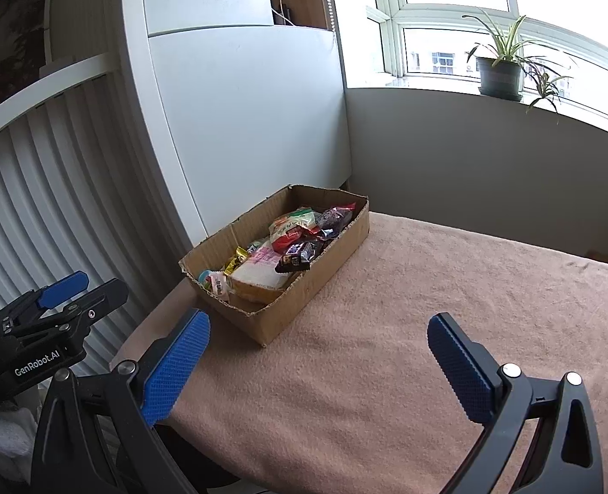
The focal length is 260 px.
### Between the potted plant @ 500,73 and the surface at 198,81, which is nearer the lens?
The surface at 198,81.

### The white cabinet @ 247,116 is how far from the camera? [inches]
Roughly 18.4 in.

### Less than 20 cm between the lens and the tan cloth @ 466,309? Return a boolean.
False

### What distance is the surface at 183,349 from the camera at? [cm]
Roughly 8.5 cm.

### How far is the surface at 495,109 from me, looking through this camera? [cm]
Roughly 53.0 cm.

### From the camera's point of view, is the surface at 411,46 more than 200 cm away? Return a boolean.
False

